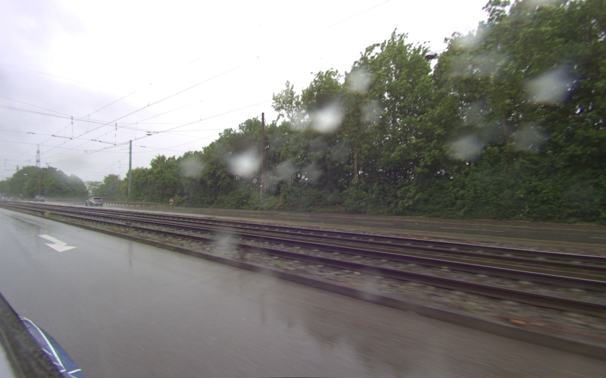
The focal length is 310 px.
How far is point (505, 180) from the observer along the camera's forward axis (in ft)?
68.8

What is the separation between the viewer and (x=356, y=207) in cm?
2869

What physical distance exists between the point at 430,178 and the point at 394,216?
420cm

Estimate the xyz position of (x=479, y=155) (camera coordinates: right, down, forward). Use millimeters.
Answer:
(15532, -2692, 26987)

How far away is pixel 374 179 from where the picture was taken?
28.3 metres

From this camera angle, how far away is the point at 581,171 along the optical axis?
18.9 m

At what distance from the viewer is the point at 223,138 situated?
43826 mm

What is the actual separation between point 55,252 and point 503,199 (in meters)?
24.3

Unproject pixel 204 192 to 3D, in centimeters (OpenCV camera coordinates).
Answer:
(-1345, 61, 4510)

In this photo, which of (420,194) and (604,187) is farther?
(420,194)

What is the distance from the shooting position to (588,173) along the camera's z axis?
18.5 m

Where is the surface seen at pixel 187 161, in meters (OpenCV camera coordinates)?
(-17.51, -4.07, 49.51)

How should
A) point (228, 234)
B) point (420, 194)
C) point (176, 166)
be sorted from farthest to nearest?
point (176, 166) > point (420, 194) > point (228, 234)

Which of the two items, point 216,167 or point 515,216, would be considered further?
point 216,167

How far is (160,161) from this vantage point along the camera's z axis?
58528mm

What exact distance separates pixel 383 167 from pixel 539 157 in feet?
35.0

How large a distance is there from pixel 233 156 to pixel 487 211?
3069 cm

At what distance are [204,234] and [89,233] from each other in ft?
16.4

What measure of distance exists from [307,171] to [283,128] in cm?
811

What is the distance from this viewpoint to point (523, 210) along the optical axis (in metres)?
20.8

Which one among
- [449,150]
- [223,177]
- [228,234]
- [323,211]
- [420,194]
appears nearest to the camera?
[228,234]

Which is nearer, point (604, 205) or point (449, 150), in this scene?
point (604, 205)

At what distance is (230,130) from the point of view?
4526 cm
